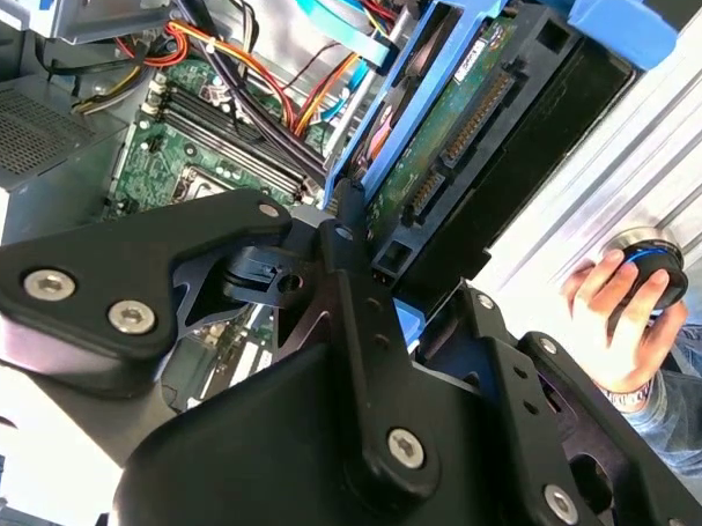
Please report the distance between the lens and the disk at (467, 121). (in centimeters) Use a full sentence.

The disk at (467, 121) sits 11.1 centimeters from the camera.

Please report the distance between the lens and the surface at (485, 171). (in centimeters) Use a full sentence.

The surface at (485, 171) sits 11.4 centimeters from the camera.

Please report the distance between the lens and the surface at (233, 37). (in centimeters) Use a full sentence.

The surface at (233, 37) sits 35.9 centimeters from the camera.

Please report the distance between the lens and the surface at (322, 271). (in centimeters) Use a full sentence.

The surface at (322, 271) sits 10.6 centimeters from the camera.

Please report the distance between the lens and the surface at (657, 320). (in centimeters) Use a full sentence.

The surface at (657, 320) sits 42.2 centimeters from the camera.

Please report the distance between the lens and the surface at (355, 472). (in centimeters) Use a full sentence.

The surface at (355, 472) sits 6.2 centimeters from the camera.

